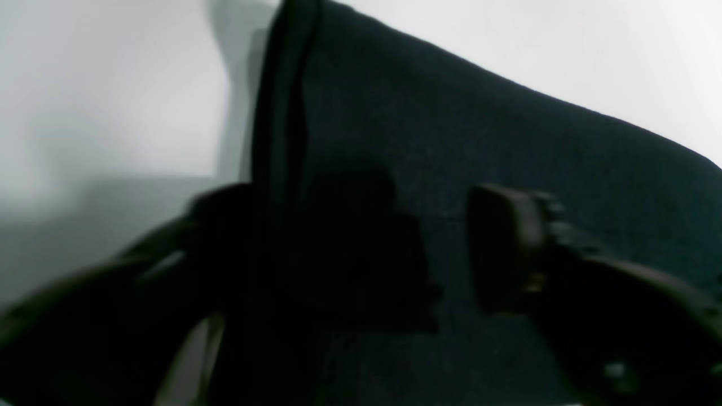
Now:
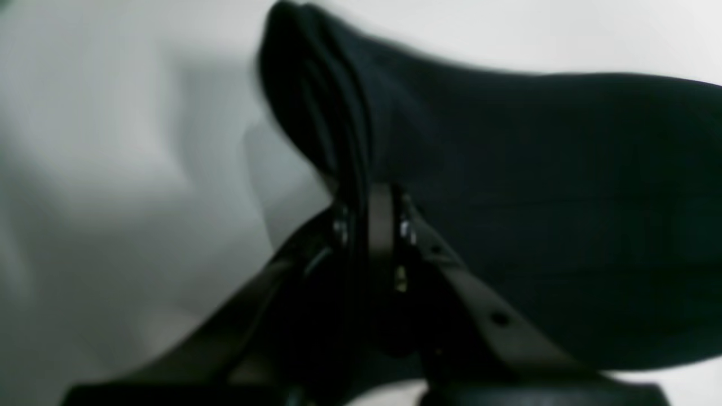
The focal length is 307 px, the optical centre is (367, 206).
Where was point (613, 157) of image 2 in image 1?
[582, 188]
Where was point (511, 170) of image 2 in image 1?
[496, 180]
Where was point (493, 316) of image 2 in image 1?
on the gripper
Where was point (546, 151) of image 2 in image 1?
[531, 167]
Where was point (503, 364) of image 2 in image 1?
on the gripper
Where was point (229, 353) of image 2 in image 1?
on the gripper
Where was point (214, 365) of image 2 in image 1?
on the gripper
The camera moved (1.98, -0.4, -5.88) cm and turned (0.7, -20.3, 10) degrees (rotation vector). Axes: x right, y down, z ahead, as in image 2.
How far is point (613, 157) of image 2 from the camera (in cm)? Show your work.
Match in image 1: (582, 188)
Lens distortion: small
With the camera's turn undone = (582, 188) rotated by (-0.7, 20.3, -10) degrees = (798, 120)
Parallax in x = 798 - 613 = 185 px
Pixels from centre = 798 - 367 = 431 px
Depth = (focal length · move right - pixels from centre · move ahead) / parallax = (307 · 1.98 - 431 · (-5.88)) / 185 = (607.86 - (-2534.28)) / 185 = 3142.14 / 185 = 17.0 cm
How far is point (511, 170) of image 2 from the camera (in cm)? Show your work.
Match in image 1: (496, 180)
Lens distortion: small
With the camera's turn undone = (496, 180) rotated by (-0.7, 20.3, -10) degrees = (644, 139)
Parallax in x = 644 - 511 = 133 px
Pixels from centre = 644 - 367 = 277 px
Depth = (focal length · move right - pixels from centre · move ahead) / parallax = (307 · 1.98 - 277 · (-5.88)) / 133 = (607.86 - (-1628.76)) / 133 = 2236.62 / 133 = 16.8 cm
